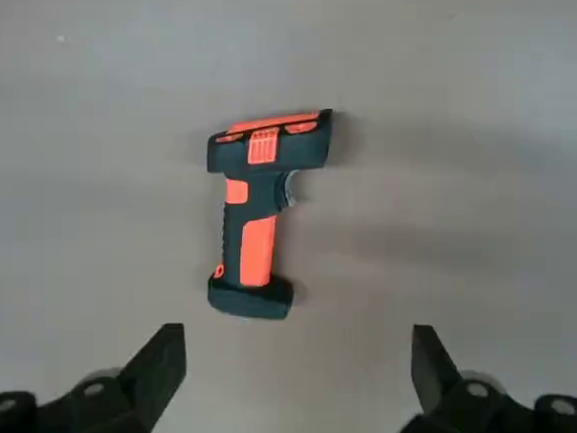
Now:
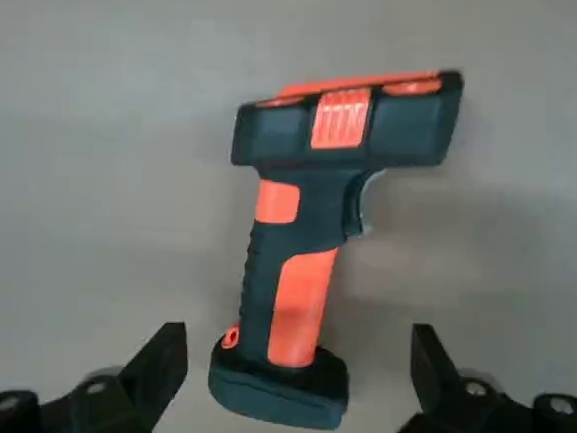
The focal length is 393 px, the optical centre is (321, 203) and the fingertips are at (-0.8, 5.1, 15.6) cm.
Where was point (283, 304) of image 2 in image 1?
[246, 250]
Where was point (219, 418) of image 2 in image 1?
[214, 317]
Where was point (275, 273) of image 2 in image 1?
[239, 232]
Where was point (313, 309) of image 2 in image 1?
[265, 252]
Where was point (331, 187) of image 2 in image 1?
[266, 181]
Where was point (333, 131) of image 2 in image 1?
[259, 154]
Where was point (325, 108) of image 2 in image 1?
[254, 141]
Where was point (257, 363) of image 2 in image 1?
[235, 285]
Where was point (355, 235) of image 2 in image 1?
[286, 206]
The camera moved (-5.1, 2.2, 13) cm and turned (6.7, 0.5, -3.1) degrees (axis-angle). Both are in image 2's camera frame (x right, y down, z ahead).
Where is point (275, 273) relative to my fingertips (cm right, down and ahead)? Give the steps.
Same point in image 1: (239, 232)
Lens distortion: small
Corrected for the turn = (239, 232) rotated by (-6.7, -0.5, 3.1) degrees = (231, 274)
Parallax in x = 231 - 275 = -44 px
Pixels from centre = 231 - 321 = -90 px
Depth = (focal length * move right - pixels from centre * move ahead) / parallax = (393 * (-5.1) - (-90) * 13) / (-44) = (-2004.3 - (-1170)) / (-44) = -834.3 / (-44) = 19.0 cm
Right of the camera = (x - centre x) * depth / focal length = (275 - 321) * 19.0 / 393 = -2.2 cm
Down from the camera = (y - centre y) * depth / focal length = (273 - 203) * 19.0 / 393 = 3.4 cm
From the fingertips = (right, down, depth) - fingertips = (-2.2, 3.4, 19.0) - (-0.8, 5.1, 15.6) = (-1.4, -1.7, 3.4) cm
Between the fingers? no
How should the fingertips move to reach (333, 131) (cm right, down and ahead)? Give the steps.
Same point in image 1: (259, 154)
Lens distortion: small
Corrected for the turn = (259, 154) rotated by (-6.7, -0.5, 3.1) degrees = (257, 197)
Parallax in x = 257 - 333 = -76 px
Pixels from centre = 257 - 321 = -64 px
Depth = (focal length * move right - pixels from centre * move ahead) / parallax = (393 * (-5.1) - (-64) * 13) / (-76) = (-2004.3 - (-832)) / (-76) = -1172.3 / (-76) = 15.4 cm
Right of the camera = (x - centre x) * depth / focal length = (333 - 321) * 15.4 / 393 = 0.5 cm
Down from the camera = (y - centre y) * depth / focal length = (131 - 203) * 15.4 / 393 = -2.8 cm
From the fingertips = (right, down, depth) - fingertips = (0.5, -2.8, 15.4) - (-0.8, 5.1, 15.6) = (1.3, -7.9, -0.2) cm
Between the fingers? no
